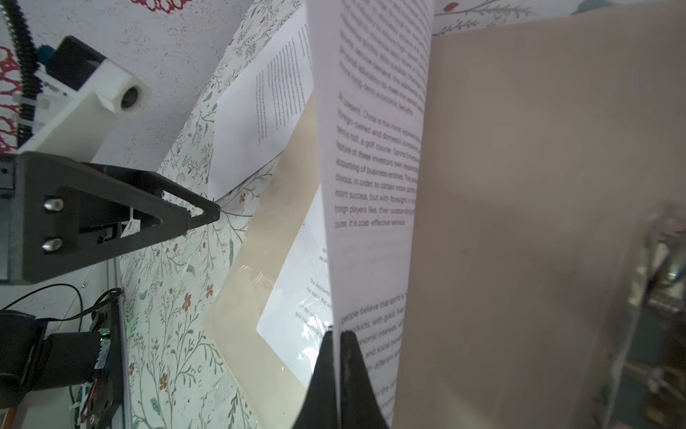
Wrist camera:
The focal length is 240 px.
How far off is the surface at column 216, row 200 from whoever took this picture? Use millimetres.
316 mm
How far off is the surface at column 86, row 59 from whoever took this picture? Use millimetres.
172 mm
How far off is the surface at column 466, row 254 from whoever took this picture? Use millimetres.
132 mm
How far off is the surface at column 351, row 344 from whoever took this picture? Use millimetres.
82 mm
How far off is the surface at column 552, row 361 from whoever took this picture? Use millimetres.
102 mm
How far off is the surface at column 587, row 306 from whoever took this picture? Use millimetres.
101 mm
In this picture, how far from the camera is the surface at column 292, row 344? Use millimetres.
179 mm
